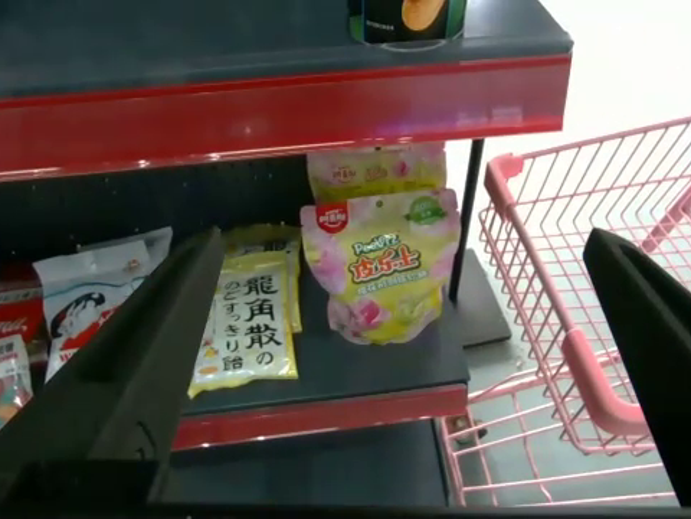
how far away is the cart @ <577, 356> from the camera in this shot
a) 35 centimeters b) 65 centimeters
a
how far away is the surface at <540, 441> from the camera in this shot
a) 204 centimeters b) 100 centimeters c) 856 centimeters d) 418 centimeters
b
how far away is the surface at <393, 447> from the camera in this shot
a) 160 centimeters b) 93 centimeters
b
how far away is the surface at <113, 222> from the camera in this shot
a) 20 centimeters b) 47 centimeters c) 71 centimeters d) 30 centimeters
c
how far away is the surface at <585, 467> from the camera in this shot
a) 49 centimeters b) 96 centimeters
b
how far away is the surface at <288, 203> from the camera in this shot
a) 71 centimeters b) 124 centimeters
a
